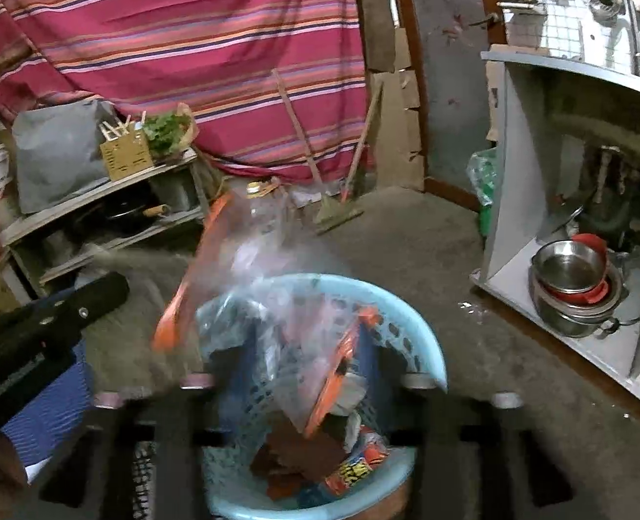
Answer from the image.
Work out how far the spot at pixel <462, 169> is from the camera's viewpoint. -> 138.0 cm.
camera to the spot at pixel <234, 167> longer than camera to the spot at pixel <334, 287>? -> Yes.
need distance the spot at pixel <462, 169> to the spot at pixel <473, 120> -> 27.6 cm.
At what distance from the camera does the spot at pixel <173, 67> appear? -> 94.6 cm.
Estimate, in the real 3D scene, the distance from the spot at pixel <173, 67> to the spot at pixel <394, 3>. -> 117.4 cm.
